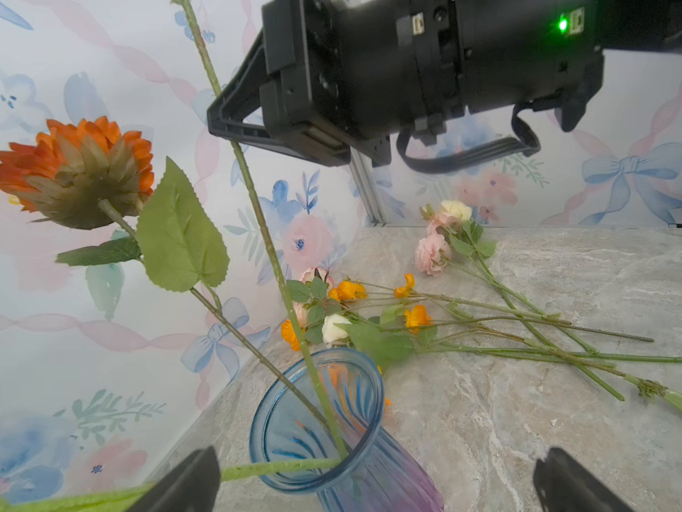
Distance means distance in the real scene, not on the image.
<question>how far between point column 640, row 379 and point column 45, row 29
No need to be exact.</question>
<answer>Estimated: 82cm.</answer>
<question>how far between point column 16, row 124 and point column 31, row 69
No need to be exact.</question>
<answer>Estimated: 7cm.</answer>
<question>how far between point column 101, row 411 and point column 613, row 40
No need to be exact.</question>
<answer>Estimated: 68cm.</answer>
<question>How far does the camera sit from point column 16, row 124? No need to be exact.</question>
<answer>Estimated at 47cm.</answer>
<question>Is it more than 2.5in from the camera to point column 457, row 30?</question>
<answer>Yes</answer>
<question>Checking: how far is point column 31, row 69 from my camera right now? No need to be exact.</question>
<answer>I'd estimate 48cm.</answer>
